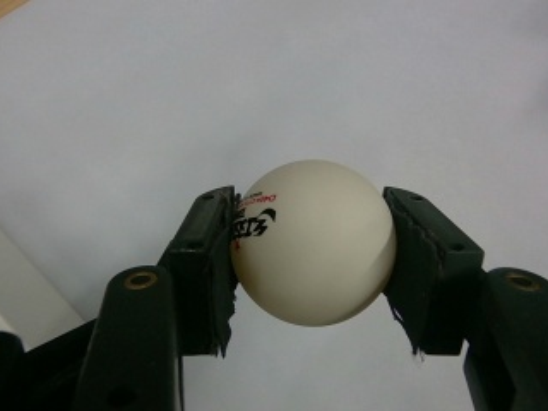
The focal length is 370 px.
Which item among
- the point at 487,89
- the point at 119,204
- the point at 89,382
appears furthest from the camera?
the point at 487,89

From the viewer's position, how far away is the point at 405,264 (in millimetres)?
84

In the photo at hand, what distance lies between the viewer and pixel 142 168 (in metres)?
0.25

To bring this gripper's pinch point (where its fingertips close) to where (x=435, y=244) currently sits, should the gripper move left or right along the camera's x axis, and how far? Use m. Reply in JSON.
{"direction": "right", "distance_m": 0.023}

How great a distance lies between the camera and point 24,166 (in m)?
0.24

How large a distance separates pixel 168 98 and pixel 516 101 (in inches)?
10.57

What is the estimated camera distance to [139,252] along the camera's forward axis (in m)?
0.23

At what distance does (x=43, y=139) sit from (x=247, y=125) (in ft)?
0.45

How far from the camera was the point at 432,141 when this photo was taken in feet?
0.90

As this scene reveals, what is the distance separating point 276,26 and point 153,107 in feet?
0.39

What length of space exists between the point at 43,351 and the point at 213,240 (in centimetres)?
3.6

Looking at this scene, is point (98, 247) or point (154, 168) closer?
point (98, 247)

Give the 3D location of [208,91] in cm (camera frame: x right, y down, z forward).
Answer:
(-4.8, -8.4, 27.3)

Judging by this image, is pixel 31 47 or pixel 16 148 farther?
pixel 31 47

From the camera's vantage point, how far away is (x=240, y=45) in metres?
0.29

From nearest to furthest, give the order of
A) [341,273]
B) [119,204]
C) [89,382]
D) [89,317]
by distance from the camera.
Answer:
[89,382]
[341,273]
[89,317]
[119,204]

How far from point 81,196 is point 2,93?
10.1 centimetres

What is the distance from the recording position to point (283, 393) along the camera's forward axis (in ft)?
0.69

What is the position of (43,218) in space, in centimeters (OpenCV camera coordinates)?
(-14.4, 0.8, 23.2)

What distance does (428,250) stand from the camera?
7.5 centimetres

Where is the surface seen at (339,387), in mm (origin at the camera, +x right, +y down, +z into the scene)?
(38, 104, 212)

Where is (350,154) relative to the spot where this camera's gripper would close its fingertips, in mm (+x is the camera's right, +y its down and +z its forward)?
(44, -43, 150)

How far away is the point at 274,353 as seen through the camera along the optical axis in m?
0.22

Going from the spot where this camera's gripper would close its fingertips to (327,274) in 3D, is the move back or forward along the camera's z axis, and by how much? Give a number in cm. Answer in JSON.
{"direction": "back", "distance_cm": 4.2}

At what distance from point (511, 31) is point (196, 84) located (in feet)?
0.89

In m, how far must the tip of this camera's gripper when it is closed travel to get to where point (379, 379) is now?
0.15
